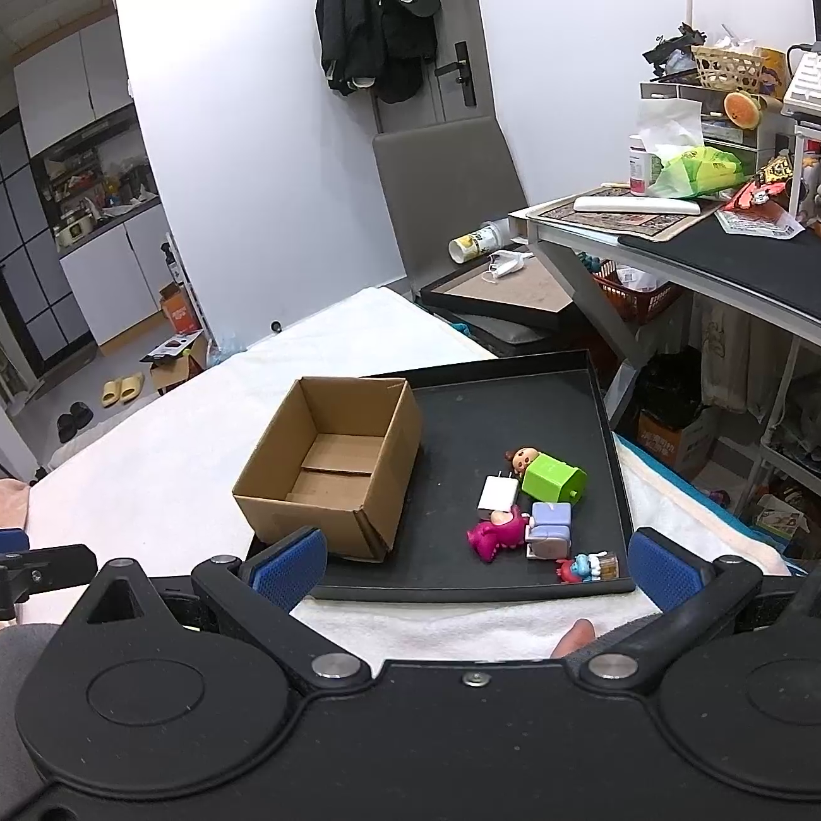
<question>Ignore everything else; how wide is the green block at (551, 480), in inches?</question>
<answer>1.8 in wide.</answer>
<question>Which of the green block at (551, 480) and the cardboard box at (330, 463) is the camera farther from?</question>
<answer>The cardboard box.</answer>
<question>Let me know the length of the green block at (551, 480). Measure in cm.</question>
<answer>Roughly 6.5 cm at its longest.</answer>
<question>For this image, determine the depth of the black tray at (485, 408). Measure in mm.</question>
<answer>The camera is 648 mm from the black tray at (485, 408).</answer>
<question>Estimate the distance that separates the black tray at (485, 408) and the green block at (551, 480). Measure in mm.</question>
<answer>Just about 196 mm.</answer>
